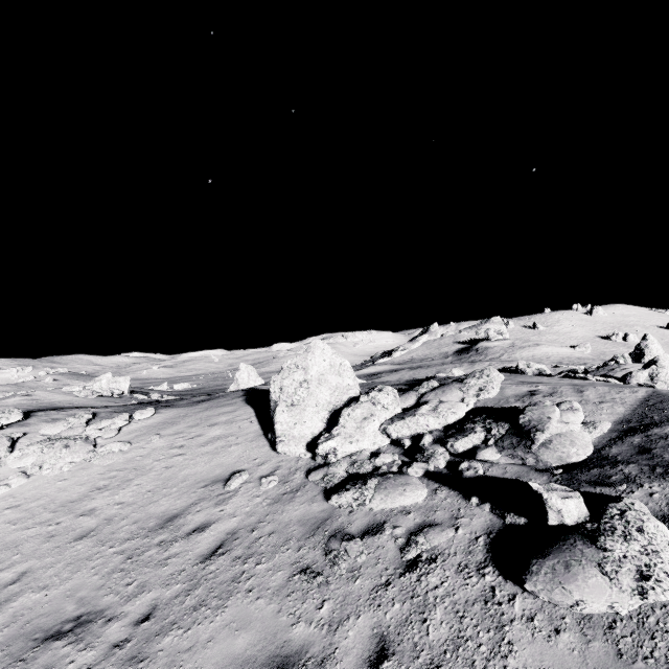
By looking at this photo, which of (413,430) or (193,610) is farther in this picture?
(413,430)

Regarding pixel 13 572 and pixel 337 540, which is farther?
pixel 13 572

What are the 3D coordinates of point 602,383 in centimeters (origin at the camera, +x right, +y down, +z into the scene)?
(1024, 186, 1277)

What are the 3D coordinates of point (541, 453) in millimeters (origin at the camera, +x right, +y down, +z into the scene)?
(3911, 2236, 6305)

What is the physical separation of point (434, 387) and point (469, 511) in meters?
5.75

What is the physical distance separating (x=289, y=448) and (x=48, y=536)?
638 centimetres

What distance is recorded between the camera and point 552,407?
7.48m

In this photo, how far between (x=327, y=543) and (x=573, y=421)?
18.1 ft

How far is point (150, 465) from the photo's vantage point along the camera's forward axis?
1138cm

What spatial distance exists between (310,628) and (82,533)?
285 inches

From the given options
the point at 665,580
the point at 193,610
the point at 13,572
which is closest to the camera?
the point at 665,580

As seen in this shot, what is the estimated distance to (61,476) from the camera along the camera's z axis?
38.4 ft

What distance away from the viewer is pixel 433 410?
9.20m

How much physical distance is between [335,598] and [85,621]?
181 inches

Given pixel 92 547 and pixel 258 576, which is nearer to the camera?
pixel 258 576

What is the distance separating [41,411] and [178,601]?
18931 mm

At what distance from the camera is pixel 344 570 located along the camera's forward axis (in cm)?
538

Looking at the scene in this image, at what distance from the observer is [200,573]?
633cm

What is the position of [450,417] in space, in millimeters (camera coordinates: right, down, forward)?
(3040, 2187, 8805)

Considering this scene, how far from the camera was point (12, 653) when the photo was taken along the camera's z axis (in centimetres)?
554

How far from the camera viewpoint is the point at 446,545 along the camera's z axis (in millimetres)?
5273

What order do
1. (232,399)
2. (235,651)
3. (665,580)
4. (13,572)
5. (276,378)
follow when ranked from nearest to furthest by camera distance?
1. (665,580)
2. (235,651)
3. (13,572)
4. (276,378)
5. (232,399)

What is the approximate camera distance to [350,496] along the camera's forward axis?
7.05 m
